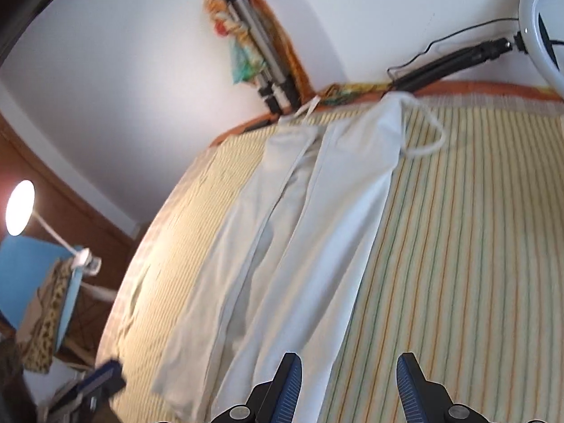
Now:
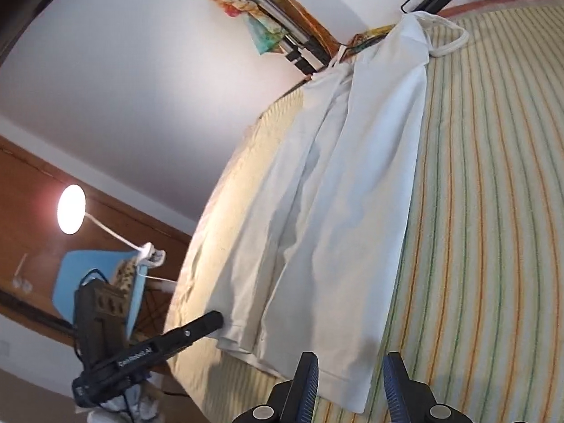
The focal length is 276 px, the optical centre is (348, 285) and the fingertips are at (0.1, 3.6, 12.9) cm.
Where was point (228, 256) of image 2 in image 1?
[174, 315]
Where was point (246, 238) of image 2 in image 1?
[194, 305]
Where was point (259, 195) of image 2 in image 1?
[207, 260]
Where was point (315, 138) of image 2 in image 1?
[270, 218]
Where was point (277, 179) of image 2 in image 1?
[227, 249]
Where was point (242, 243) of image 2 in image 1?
[190, 310]
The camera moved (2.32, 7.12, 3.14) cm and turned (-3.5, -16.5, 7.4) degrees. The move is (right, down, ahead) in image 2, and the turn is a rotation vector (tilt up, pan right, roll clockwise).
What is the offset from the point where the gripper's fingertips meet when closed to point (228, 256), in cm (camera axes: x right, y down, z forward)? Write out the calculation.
Match in image 1: (174, 315)
Lens distortion: too large to triangulate
Estimated depth ≈ 27.1 cm
Right of the camera ≈ -12.7 cm
Down from the camera ≈ -3.0 cm
From the fingertips = (right, down, depth) - fingertips = (-12.7, -3.0, 27.1) - (0.1, 3.6, 12.9) = (-12.8, -6.6, 14.2) cm
Would closing now pinch that exact spot? no
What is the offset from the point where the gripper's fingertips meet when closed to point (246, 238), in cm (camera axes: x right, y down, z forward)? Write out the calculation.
Match in image 1: (194, 305)
Lens distortion: too large to triangulate
Estimated depth ≈ 27.0 cm
Right of the camera ≈ -10.6 cm
Down from the camera ≈ -4.9 cm
From the fingertips = (right, down, depth) - fingertips = (-10.6, -4.9, 27.0) - (0.1, 3.6, 12.9) = (-10.7, -8.5, 14.1) cm
Would closing now pinch that exact spot? no
